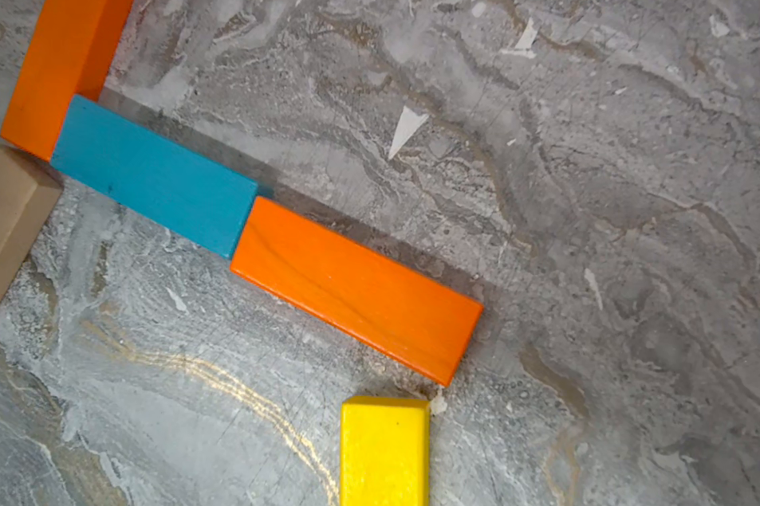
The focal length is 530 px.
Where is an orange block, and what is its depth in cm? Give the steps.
Location: (414, 319)
Edges: (241, 236), (466, 346)
Size in the image = sqrt((466 - 241)^2 + (346 - 236)^2) = 250 px
True size ≈ 8.9 cm
Depth = focal length * true size / size in the image = 530 * 8.9 / 250 = 18.9 cm
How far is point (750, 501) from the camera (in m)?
0.169
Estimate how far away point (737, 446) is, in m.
0.170
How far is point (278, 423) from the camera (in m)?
0.209
